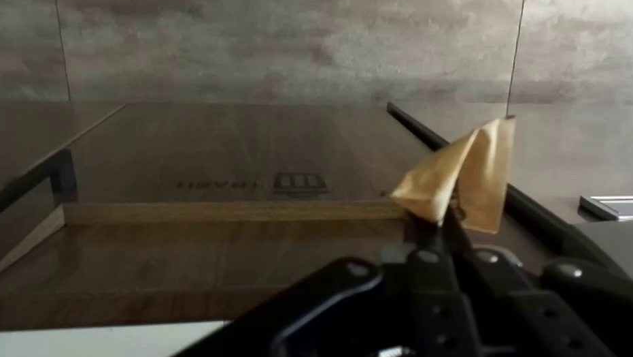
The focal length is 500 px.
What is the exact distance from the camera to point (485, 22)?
103.1cm

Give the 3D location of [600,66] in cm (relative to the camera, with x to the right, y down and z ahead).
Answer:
(61.7, -24.3, 107.0)

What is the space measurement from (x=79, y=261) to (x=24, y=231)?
0.191ft

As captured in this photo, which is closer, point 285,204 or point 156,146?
point 285,204

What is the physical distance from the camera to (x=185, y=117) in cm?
85.9

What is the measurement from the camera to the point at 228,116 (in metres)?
0.88

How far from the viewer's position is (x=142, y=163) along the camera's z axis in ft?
1.94

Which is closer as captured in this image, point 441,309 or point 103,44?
point 441,309

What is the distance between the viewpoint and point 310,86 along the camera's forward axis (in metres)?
1.06

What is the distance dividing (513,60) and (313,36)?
0.43m

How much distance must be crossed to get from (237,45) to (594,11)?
29.34 inches

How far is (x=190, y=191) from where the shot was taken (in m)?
0.50

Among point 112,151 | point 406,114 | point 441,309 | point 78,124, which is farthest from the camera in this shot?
point 406,114

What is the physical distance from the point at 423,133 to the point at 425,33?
0.35 meters

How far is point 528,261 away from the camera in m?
0.38

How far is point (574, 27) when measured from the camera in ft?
3.41

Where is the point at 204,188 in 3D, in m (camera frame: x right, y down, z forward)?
(-0.114, 0.010, 0.511)

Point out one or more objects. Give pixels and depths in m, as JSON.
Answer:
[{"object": "folded tan-brown paper", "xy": [491, 174], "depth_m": 0.149}]
